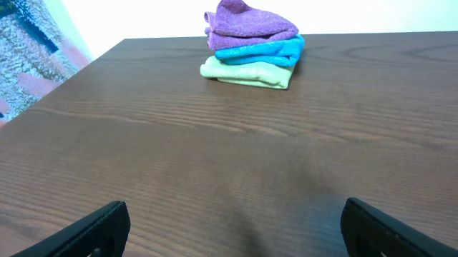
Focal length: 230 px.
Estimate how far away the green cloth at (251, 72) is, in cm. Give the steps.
Real size ≈ 16.4 cm
Edge pixels: (200, 66), (289, 77)
Size in pixels = √((289 − 200)² + (77 − 66)²) = 90 px
Distance from the camera = focal length × real size ÷ size in pixels = 230 × 16.4 ÷ 90 = 41.9 cm
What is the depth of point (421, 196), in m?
0.231
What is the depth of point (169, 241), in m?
0.232
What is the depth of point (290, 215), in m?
0.236
